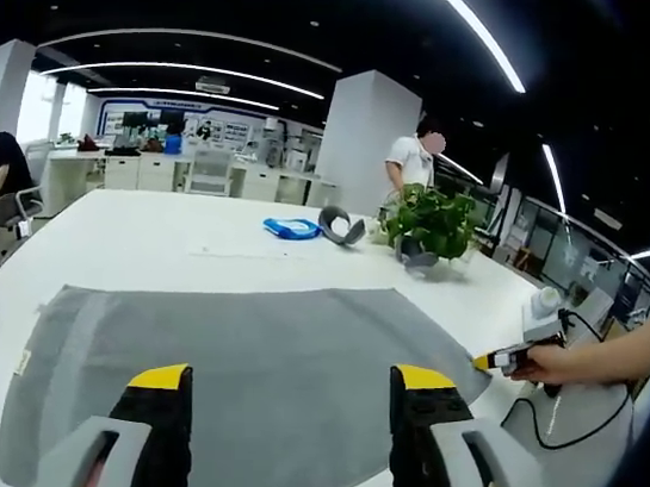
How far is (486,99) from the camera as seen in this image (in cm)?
283.4

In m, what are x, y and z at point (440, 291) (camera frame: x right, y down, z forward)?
(0.348, 0.137, 0.690)

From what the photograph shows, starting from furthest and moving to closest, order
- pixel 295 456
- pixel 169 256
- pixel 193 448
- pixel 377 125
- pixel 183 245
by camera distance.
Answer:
1. pixel 377 125
2. pixel 183 245
3. pixel 169 256
4. pixel 295 456
5. pixel 193 448

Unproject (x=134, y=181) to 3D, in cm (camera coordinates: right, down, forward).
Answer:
(-199.8, -69.4, 206.1)

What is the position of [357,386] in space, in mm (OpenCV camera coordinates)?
(45, 182, 286)

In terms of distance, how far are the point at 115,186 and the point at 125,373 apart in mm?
2779

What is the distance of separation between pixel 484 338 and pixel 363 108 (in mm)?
3703

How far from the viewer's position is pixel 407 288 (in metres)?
0.64

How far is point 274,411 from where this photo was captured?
220 millimetres

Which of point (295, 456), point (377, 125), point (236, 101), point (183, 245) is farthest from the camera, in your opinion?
point (236, 101)

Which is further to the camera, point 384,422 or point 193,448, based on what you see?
point 384,422

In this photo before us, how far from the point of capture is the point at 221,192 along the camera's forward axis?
262.5 cm

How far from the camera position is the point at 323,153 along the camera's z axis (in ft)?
13.66

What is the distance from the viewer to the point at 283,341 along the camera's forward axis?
33.5 centimetres

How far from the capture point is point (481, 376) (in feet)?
1.13

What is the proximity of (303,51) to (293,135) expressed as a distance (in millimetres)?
2734

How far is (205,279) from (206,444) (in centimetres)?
31.3

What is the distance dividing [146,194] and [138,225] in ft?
1.25

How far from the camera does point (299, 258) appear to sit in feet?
2.07

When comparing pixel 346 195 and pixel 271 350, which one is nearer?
pixel 271 350

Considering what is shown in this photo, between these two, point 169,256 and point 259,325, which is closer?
point 259,325

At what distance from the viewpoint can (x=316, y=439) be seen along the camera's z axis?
19.7cm

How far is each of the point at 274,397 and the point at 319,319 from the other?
0.18 m
